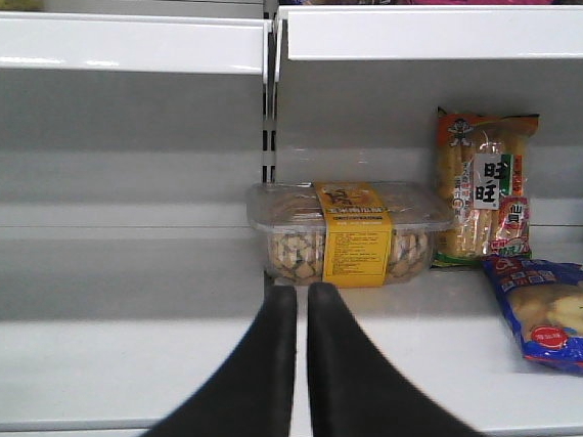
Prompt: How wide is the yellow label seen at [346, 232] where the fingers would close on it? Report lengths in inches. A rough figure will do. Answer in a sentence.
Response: The yellow label seen at [346, 232] measures 3 inches across.

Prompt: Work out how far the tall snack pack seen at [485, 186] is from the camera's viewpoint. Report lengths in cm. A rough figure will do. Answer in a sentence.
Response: The tall snack pack seen at [485, 186] sits 64 centimeters from the camera.

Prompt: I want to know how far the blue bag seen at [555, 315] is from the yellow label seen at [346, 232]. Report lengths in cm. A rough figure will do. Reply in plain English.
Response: Straight-line distance, the blue bag seen at [555, 315] to the yellow label seen at [346, 232]: 22 centimeters.

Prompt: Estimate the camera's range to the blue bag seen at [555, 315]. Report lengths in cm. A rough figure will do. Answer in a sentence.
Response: Measured from the camera, the blue bag seen at [555, 315] is 49 centimeters away.

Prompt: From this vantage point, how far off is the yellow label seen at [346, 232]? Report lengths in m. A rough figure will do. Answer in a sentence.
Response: The camera sees the yellow label seen at [346, 232] at a depth of 0.55 meters.

